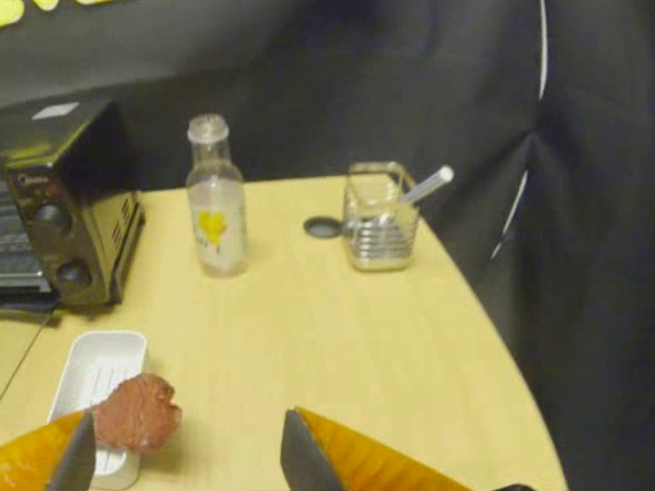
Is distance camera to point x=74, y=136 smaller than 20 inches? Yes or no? yes
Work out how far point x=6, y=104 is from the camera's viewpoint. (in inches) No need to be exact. About 22 inches.
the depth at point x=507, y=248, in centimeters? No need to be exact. Maybe 102 centimeters.
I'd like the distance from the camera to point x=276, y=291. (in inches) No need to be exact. I'd say 18 inches.
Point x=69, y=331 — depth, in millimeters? 381 millimeters, roughly.
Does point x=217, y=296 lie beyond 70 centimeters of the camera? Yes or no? no
